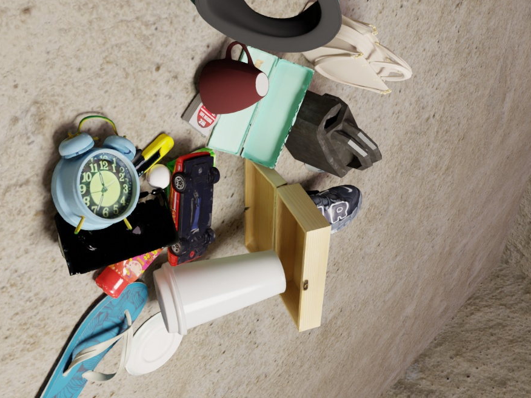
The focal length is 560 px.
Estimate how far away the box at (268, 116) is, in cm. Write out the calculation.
Edge pixels: (283, 59), (241, 157)
Actual span across the line of sight ≈ 18.4 cm
Apparent span = √((283 − 241)² + (157 − 59)²) = 107 px
Depth = focal length × actual span / apparent span = 560 × 18.4 / 107 = 96.3 cm
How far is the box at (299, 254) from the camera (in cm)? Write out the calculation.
Edge pixels: (299, 184), (299, 331)
Actual span across the line of sight ≈ 27.2 cm
Apparent span = 331 − 184 = 147 px
Depth = focal length × actual span / apparent span = 560 × 27.2 / 147 = 103.6 cm
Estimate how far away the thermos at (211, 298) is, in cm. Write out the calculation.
Edge pixels: (158, 302), (283, 270)
Actual span across the line of sight ≈ 23.4 cm
Apparent span = √((283 − 158)² + (302 − 270)²) = 129 px
Depth = focal length × actual span / apparent span = 560 × 23.4 / 129 = 101.6 cm
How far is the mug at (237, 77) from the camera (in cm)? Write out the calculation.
Edge pixels: (203, 105), (257, 68)
Actual span across the line of sight ≈ 10.3 cm
Apparent span = √((257 − 203)² + (105 − 68)²) = 65 px
Depth = focal length × actual span / apparent span = 560 × 10.3 / 65 = 88.7 cm
